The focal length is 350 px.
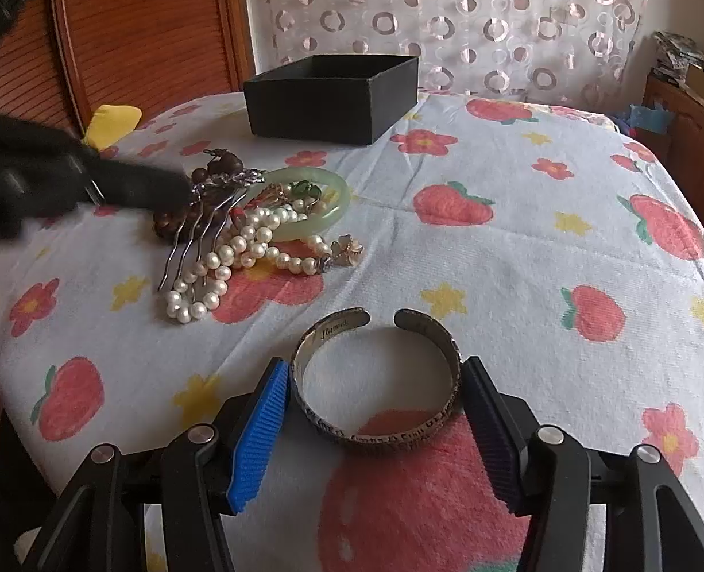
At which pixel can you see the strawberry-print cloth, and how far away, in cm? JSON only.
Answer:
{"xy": [549, 264], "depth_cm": 16.2}

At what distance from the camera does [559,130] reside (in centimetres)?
29.5

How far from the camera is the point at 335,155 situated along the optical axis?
263mm

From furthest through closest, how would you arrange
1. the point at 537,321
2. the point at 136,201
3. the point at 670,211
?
the point at 670,211, the point at 537,321, the point at 136,201

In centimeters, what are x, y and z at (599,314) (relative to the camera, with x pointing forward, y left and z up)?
(13.6, -11.6, -1.4)

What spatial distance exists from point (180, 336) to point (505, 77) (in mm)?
2148

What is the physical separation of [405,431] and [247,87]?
303 millimetres

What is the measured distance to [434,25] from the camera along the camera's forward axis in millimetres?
1550

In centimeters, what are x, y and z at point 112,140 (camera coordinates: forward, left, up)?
(59.4, 52.9, 30.9)

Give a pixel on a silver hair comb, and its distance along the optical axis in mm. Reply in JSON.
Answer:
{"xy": [197, 230], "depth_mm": 195}

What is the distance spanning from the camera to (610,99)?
141.9 centimetres

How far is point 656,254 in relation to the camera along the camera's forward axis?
0.159 meters

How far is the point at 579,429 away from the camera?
10.2 cm

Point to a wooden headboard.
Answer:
(134, 6)

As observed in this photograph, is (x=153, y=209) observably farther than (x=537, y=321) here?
No

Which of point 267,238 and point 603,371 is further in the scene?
point 267,238

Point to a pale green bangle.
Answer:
(329,189)

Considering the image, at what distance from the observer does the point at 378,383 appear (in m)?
0.127

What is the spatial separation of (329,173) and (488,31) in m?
1.967

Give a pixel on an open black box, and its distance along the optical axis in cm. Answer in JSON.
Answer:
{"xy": [329, 103], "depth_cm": 25.5}

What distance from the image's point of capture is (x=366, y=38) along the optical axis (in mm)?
1726

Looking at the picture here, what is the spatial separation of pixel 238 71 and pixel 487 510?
1557mm

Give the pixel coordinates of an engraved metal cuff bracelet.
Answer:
(394, 436)
